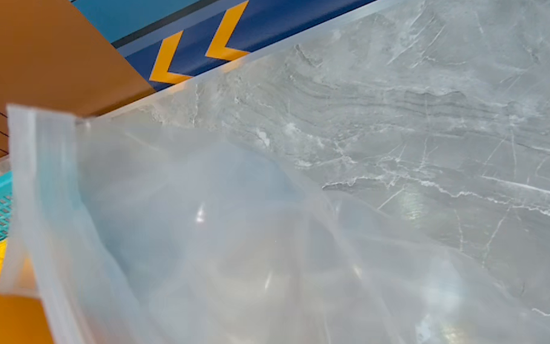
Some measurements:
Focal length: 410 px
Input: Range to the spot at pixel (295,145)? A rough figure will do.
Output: 44 cm
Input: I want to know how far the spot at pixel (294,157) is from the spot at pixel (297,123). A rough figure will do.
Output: 4 cm
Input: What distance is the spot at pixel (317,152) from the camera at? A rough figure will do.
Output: 43 cm
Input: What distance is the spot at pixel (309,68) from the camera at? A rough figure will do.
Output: 47 cm
